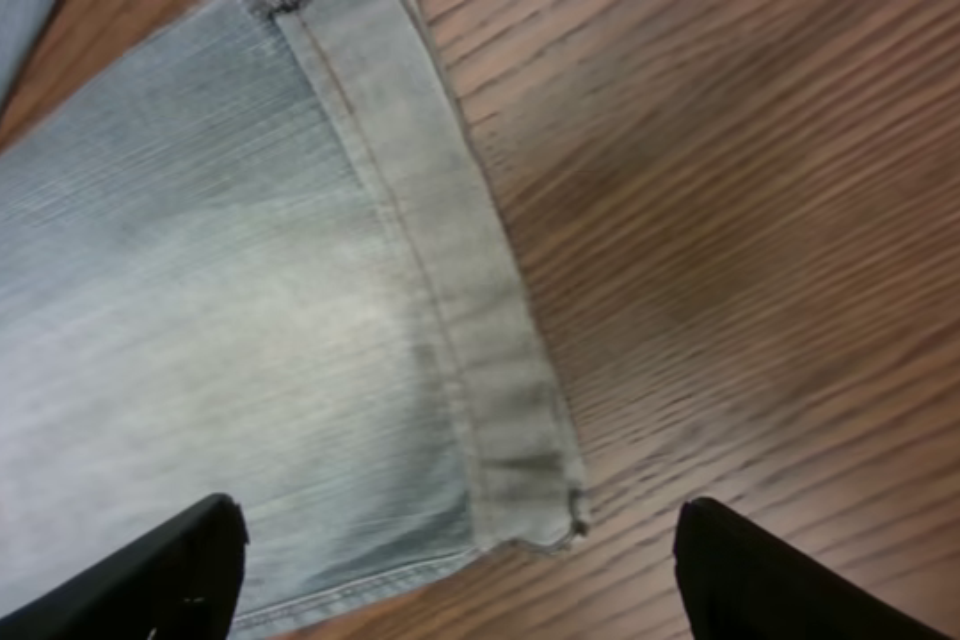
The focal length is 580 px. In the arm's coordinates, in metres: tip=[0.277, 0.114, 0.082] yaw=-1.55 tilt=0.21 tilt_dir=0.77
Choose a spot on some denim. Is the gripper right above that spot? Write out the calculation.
Denim: pixel (212, 303)
Going straight down, the gripper lands at: (501, 352)
Error right in the picture ≈ -0.100 m
Error up in the picture ≈ 0.011 m
Picture right, in the arm's axes = (cos(yaw), sin(yaw)) = (cos(-1.55), sin(-1.55)) = (0.021, -1.000)
Picture up, in the arm's axes = (-sin(yaw), cos(yaw)) = (1.000, 0.021)
Move = error right × picture right + error up × picture up = -0.100 × (0.021, -1.000) + 0.011 × (1.000, 0.021) = (0.009, 0.100) m
Goal = tip + move = (0.277, 0.114) + (0.009, 0.100) = (0.286, 0.214) m
Distance to move = √(0.009² + 0.100²) = 0.100 m
Lined up (within 0.02 m)? 0.100 ≥ 0.02, so no
